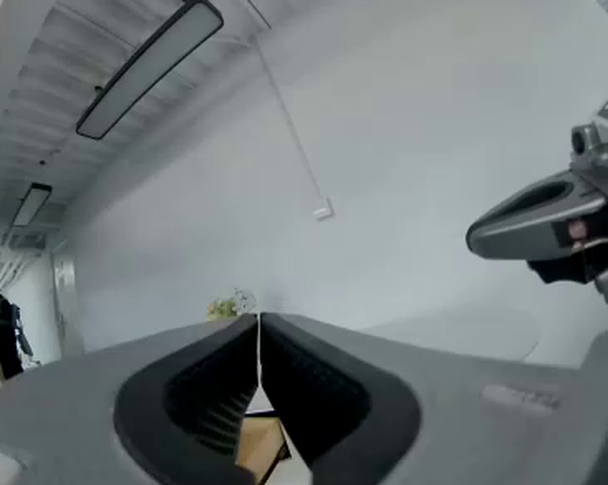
How far is the spot at pixel 312,120 from me, looking through this camera? (Unit: meters) Round it. Digits only.
1.2
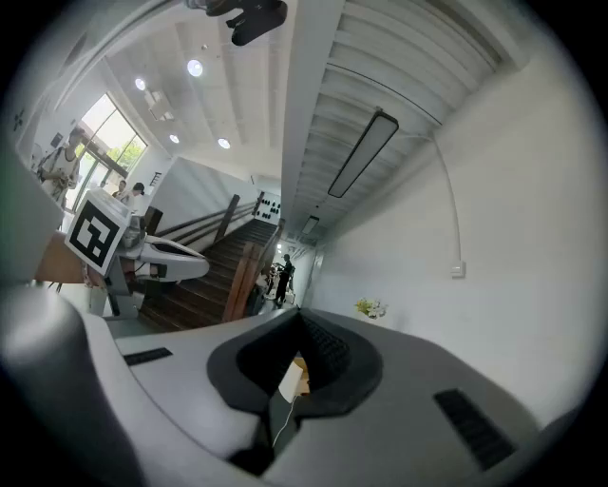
How far is the spot at pixel 389,130 from me, looking through this camera? (Unit: meters) Round it. Digits only.
0.8
